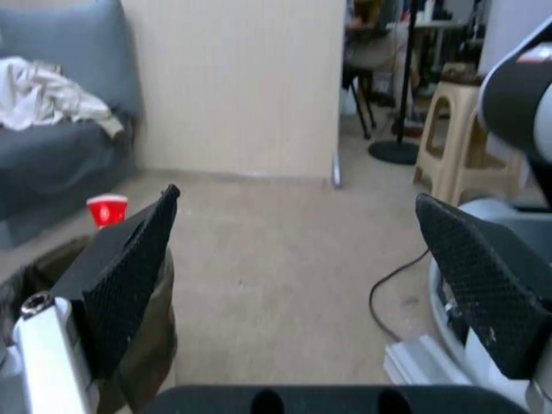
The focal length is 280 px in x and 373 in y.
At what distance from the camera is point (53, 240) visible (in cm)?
104.2

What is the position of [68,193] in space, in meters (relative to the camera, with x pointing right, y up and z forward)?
(-0.882, 0.039, 1.167)

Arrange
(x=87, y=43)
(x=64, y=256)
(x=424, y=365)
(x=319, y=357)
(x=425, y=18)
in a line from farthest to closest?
(x=425, y=18), (x=87, y=43), (x=319, y=357), (x=424, y=365), (x=64, y=256)

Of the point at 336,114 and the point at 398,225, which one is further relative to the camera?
the point at 336,114

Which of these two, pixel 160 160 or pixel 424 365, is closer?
pixel 424 365

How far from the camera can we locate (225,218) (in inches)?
46.90

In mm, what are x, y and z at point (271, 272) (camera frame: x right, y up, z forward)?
(-17, -163, 906)

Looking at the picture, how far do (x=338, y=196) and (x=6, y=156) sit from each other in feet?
4.271

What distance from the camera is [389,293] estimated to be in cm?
82.6

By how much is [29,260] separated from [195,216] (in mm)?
570

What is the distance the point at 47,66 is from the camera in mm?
1277

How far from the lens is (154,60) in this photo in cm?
146.1

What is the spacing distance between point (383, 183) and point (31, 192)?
5.160 feet

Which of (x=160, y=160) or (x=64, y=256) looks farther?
(x=160, y=160)

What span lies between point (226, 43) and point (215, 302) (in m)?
1.029

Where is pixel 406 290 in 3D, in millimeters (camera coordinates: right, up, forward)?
(392, -192, 840)

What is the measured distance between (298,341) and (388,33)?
192.4 centimetres

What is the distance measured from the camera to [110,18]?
132.2cm

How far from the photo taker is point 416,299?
0.804 m

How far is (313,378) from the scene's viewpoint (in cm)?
61.0

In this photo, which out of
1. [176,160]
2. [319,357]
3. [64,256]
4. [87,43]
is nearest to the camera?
[64,256]

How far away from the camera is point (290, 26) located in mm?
1360

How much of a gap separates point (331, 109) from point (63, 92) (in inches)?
49.79
